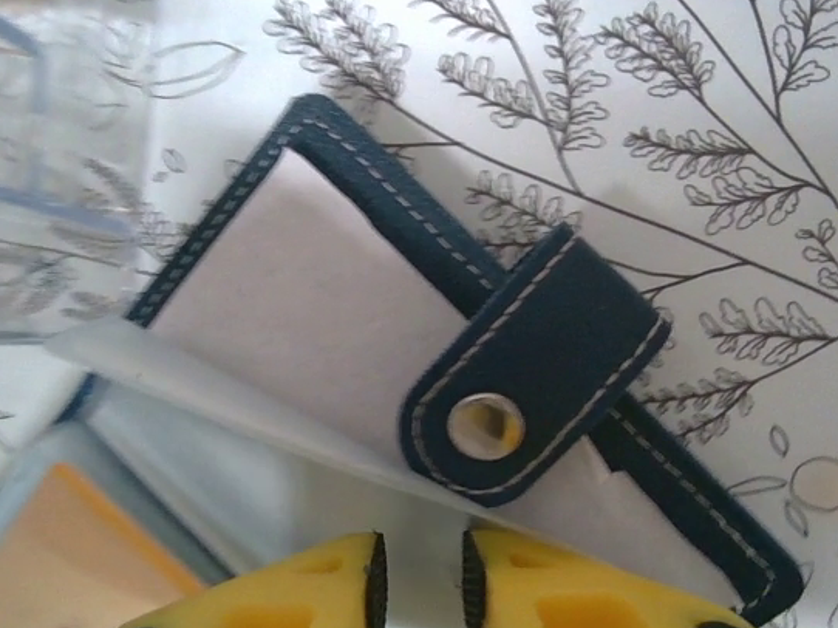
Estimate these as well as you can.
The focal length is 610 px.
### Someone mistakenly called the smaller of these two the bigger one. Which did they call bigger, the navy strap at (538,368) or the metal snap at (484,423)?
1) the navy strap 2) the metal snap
2)

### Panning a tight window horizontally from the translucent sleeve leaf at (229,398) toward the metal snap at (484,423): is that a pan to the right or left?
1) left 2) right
2)

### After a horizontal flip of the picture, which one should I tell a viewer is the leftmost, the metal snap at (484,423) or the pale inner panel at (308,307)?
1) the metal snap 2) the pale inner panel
1)

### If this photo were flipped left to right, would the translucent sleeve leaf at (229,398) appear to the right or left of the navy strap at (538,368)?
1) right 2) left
1)

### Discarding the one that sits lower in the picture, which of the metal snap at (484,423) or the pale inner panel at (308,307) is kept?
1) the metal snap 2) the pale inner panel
2)

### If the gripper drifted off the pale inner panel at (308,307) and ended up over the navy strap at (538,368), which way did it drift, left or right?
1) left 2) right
2)

